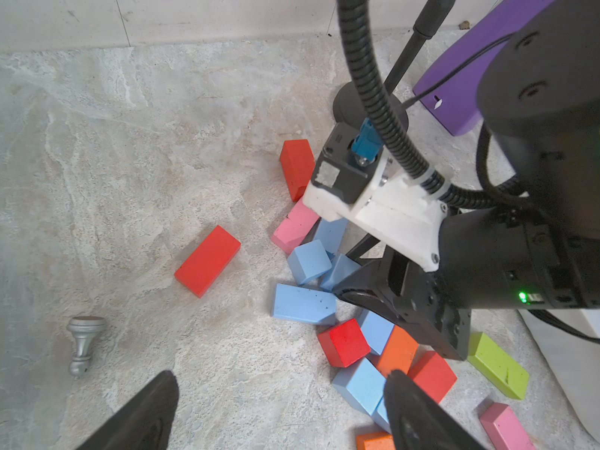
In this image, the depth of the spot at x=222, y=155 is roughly 11.1 inches.
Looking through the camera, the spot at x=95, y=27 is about 11.8 inches away.
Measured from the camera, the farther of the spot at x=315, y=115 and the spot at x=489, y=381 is the spot at x=315, y=115.
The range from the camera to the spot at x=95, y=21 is 11.6 inches.
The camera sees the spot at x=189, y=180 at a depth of 10.2 inches.
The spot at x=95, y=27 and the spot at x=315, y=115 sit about 11.3 inches from each other.
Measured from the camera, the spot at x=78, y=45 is 11.5 inches away.
